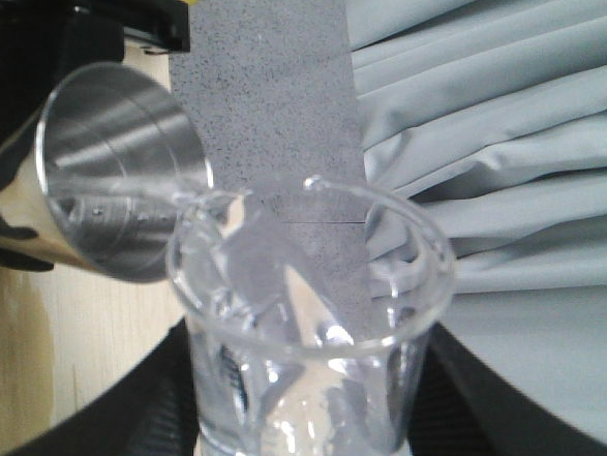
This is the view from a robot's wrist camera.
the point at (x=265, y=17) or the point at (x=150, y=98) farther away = the point at (x=265, y=17)
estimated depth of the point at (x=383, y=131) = 0.585 meters
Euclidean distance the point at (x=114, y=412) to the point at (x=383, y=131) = 0.541 meters
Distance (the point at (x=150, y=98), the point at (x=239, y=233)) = 0.050 meters
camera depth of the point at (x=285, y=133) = 0.438 meters
